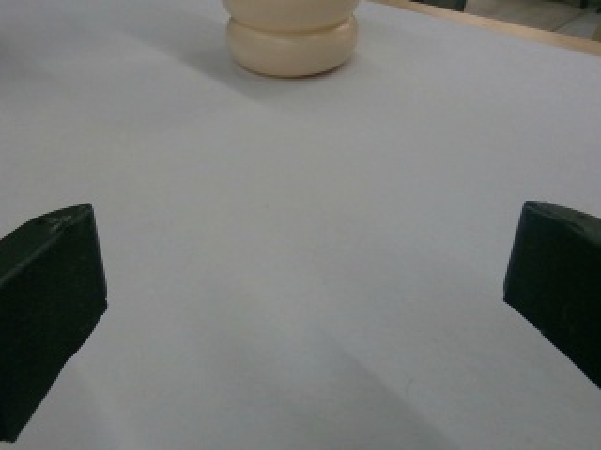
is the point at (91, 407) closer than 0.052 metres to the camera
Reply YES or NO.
NO
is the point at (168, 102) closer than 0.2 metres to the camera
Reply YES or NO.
NO
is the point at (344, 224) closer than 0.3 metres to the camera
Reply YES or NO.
YES
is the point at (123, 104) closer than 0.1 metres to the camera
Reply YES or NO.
NO
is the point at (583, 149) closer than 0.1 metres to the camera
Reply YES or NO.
NO
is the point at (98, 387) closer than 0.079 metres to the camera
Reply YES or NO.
NO
